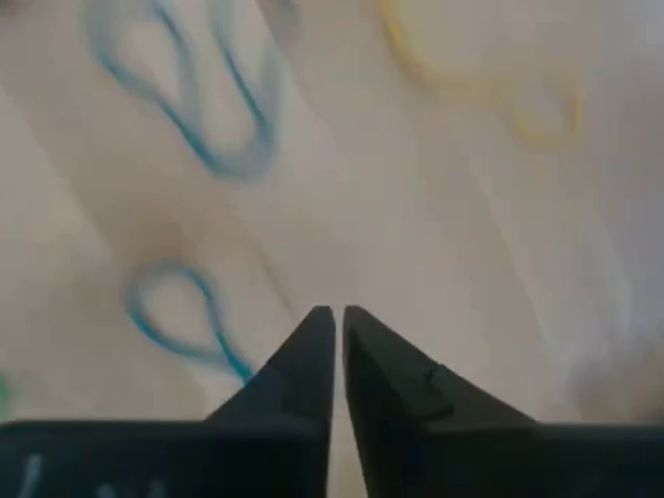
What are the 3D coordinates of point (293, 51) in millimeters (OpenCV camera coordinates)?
(-14, -71, 160)

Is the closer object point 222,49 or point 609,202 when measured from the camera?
point 222,49

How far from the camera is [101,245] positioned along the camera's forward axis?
0.151 metres

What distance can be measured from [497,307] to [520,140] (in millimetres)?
71

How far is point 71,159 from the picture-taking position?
14.4 centimetres

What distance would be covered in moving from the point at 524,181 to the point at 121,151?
0.160 m

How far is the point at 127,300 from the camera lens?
0.514ft

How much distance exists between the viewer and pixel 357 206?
0.176 metres

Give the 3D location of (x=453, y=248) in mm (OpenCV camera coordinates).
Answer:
(49, 0, 191)

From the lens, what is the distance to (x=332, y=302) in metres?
0.180

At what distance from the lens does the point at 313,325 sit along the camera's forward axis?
0.296 ft

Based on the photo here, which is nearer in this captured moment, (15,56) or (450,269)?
(15,56)

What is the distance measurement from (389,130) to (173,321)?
4.30 inches

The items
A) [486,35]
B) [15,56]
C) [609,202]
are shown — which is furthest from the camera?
[609,202]

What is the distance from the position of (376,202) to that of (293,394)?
125mm

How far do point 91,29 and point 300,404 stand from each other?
0.472ft

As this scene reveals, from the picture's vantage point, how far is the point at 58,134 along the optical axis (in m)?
0.142

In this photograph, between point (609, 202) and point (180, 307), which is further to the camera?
point (609, 202)

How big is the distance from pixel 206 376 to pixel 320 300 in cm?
5.3

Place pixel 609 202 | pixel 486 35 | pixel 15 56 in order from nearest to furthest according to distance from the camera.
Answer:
pixel 15 56, pixel 486 35, pixel 609 202

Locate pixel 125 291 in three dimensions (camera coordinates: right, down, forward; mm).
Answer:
(-75, 15, 156)

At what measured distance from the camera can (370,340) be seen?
0.081m

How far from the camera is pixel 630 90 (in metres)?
0.203
